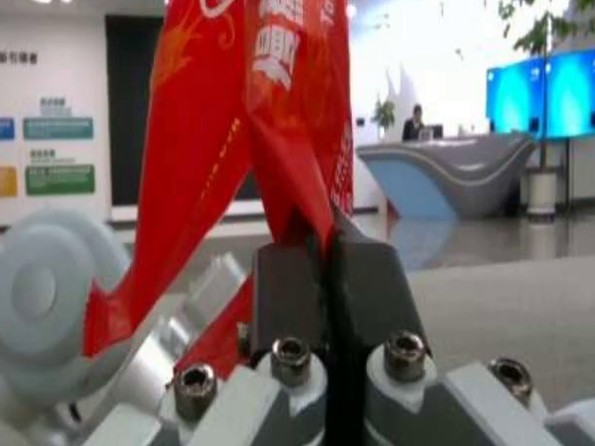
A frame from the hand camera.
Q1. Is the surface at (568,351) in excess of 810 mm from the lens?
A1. yes

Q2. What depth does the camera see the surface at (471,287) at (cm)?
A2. 281.3 cm or so.

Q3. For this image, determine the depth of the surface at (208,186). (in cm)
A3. The surface at (208,186) sits about 13.7 cm away.

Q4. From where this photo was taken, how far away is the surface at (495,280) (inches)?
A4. 118.8 in.

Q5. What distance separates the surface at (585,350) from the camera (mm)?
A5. Somewhere near 1804 mm.

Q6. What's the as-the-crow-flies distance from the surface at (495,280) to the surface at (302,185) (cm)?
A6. Around 316.0 cm, point to point.

